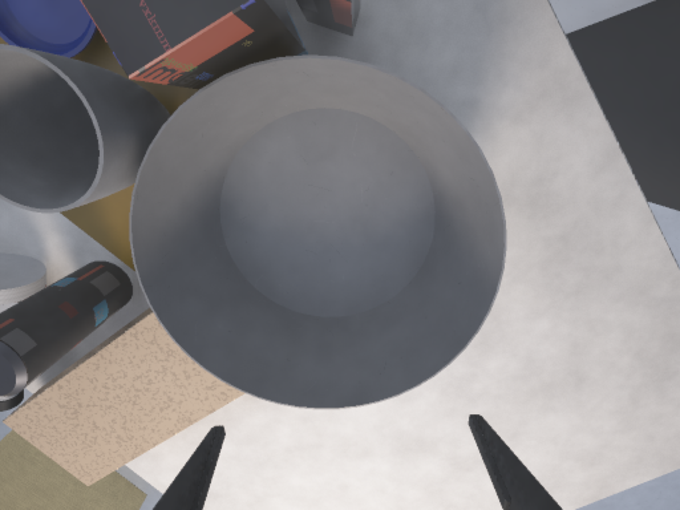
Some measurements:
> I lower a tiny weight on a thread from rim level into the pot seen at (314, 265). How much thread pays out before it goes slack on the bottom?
about 0.10 m
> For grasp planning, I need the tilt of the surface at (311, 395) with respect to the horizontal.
about 82°
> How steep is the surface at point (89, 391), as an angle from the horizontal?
about 0°
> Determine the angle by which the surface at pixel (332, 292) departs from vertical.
about 90°
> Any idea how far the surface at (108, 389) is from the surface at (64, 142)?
about 0.23 m
